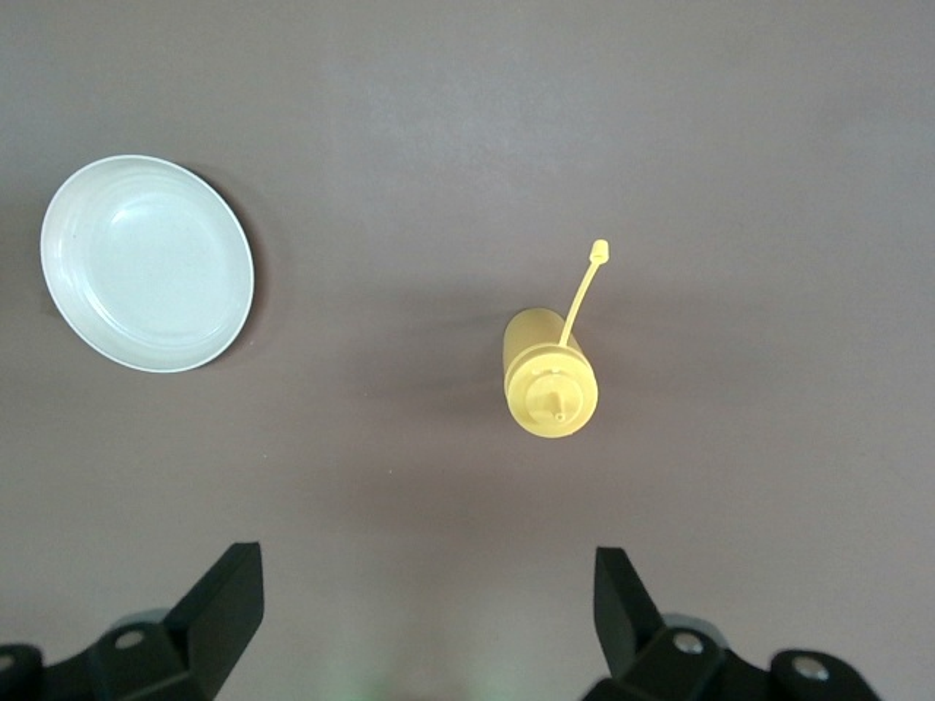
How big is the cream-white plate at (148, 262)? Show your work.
True span ≈ 20.4 cm
Edges: (66, 182), (229, 345)
Apparent span = √((229 - 66)² + (345 - 182)²) = 231 px
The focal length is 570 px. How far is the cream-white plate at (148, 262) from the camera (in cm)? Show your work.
Depth = focal length × true span / apparent span = 570 × 20.4 / 231 = 50.3 cm
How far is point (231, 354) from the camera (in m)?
0.559
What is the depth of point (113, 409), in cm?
58.0
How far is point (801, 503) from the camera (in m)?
0.576
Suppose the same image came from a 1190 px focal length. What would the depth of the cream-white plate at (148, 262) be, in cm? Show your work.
Depth = focal length × true span / apparent span = 1190 × 20.4 / 231 = 105.1 cm
